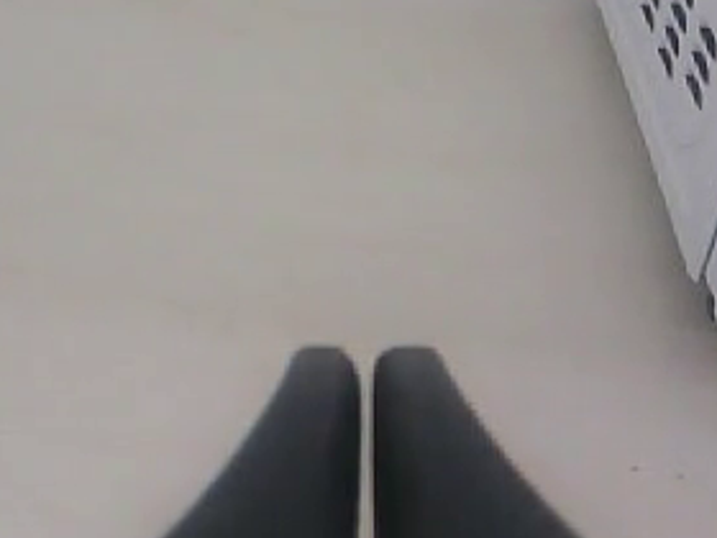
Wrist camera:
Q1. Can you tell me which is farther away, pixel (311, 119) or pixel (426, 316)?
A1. pixel (311, 119)

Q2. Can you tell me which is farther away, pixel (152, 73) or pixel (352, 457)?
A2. pixel (152, 73)

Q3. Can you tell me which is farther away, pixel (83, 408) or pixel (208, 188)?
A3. pixel (208, 188)

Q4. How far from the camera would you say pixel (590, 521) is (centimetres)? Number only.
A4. 36.5

